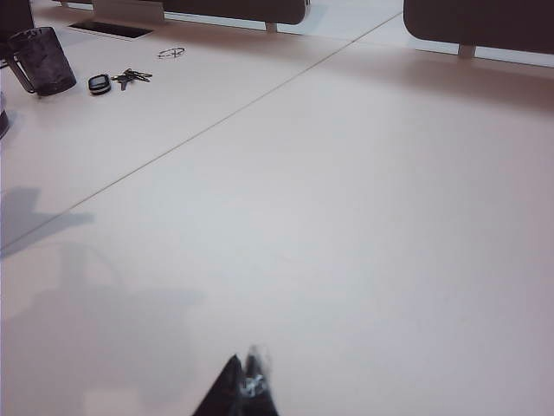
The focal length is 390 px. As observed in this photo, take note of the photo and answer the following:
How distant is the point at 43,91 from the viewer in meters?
0.704

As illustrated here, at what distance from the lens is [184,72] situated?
2.339 feet

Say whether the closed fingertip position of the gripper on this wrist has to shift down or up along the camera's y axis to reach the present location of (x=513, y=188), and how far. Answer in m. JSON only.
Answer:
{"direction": "up", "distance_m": 0.054}

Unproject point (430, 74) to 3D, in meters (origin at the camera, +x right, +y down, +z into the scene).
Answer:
(0.214, -0.190, 0.569)

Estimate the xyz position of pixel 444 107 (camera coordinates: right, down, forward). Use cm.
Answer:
(20.1, -12.2, 49.0)

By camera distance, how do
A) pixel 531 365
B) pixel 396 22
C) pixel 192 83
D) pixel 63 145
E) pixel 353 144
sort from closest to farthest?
pixel 531 365
pixel 353 144
pixel 63 145
pixel 192 83
pixel 396 22

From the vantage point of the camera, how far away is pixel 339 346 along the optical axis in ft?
0.858

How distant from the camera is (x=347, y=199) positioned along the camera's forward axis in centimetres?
37.7

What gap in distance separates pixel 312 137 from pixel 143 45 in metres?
0.596

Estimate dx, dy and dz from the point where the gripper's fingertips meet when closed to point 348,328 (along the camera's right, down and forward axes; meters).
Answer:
(0.055, 0.046, 0.175)

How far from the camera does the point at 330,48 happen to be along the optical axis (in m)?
0.703

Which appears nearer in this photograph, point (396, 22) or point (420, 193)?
point (420, 193)

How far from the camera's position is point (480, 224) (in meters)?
0.330

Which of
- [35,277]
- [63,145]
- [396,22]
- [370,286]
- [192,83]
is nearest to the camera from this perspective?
[370,286]

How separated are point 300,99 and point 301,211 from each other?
0.817 feet

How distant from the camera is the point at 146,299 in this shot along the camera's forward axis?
315 mm

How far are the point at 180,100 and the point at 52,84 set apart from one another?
266mm

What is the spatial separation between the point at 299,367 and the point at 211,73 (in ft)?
1.861

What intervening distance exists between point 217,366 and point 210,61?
2.022 ft

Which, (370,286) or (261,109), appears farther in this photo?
(261,109)

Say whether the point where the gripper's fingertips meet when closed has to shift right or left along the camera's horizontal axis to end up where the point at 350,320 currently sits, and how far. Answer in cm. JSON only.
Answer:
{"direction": "right", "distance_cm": 5.7}

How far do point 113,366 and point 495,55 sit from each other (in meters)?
0.627

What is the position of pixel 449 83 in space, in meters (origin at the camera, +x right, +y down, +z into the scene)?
(0.228, -0.167, 0.539)

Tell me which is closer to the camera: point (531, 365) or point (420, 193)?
point (531, 365)

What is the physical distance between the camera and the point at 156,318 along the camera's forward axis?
30.0 cm

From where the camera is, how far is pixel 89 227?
0.398 meters

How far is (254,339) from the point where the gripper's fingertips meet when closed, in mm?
187
